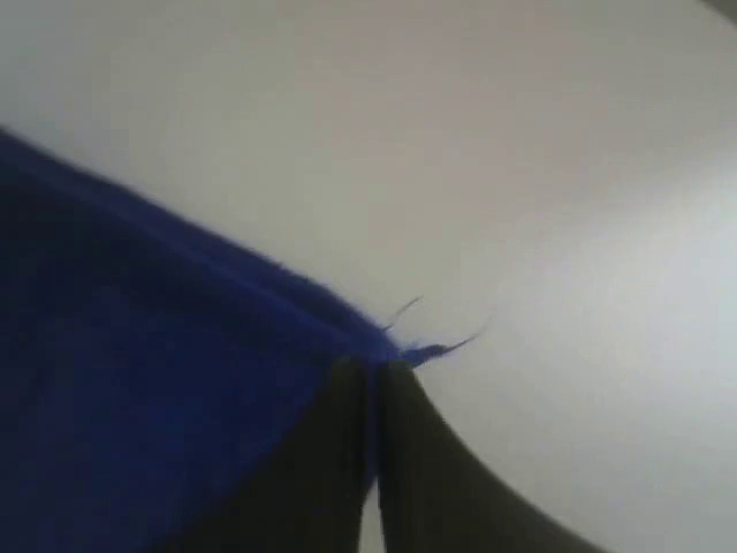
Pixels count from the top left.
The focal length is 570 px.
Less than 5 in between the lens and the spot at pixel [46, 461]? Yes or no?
No
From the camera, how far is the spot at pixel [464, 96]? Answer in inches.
Looks like 11.8 in.
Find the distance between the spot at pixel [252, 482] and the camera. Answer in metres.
It's roughly 0.072 m from the lens.
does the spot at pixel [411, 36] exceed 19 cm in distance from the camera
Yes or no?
Yes
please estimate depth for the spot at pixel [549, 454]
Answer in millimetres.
The camera is 249 mm from the spot at pixel [549, 454].
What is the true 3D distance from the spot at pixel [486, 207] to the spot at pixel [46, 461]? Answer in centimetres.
20.8 cm
